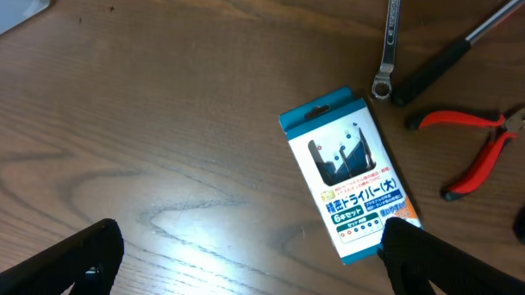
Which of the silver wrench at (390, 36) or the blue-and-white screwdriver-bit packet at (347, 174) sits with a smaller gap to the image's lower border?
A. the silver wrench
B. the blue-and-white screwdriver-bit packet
B

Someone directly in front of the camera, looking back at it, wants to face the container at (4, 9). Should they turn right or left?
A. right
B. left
A

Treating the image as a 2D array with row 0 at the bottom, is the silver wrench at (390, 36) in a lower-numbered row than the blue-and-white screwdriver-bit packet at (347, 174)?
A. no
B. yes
A

